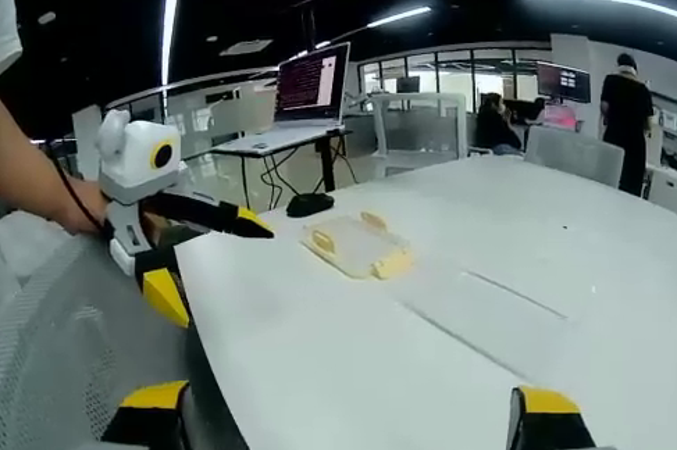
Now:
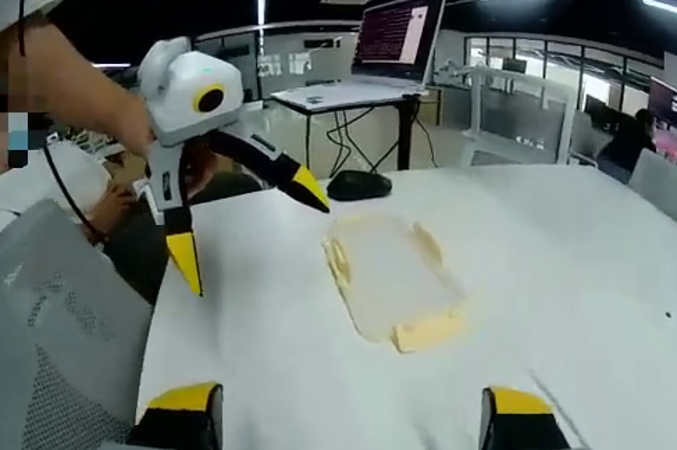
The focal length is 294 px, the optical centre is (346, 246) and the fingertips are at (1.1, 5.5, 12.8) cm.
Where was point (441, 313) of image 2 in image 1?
[397, 252]
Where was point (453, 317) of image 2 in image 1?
[406, 253]
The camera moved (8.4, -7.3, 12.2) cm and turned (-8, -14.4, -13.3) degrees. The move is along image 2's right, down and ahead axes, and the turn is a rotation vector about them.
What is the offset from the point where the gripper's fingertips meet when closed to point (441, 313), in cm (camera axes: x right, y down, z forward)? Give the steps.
Match in image 1: (397, 252)
Lens distortion: small
Corrected for the turn = (397, 252) rotated by (8, 14.4, 13.3) degrees = (480, 231)
Parallax in y = 231 - 313 = -82 px
Pixels from centre = 231 - 246 = -15 px
Depth = (focal length * move down - pixels from centre * move ahead) / parallax = (294 * (-7.3) - (-15) * 12.2) / (-82) = (-2146.2 - (-183)) / (-82) = -1963.2 / (-82) = 23.9 cm
Right of the camera: about 8.2 cm
Down from the camera: about 5.8 cm
From the fingertips = (right, down, depth) - fingertips = (8.2, 5.8, 23.9) - (1.1, 5.5, 12.8) = (7.1, 0.3, 11.1) cm
Between the fingers? no
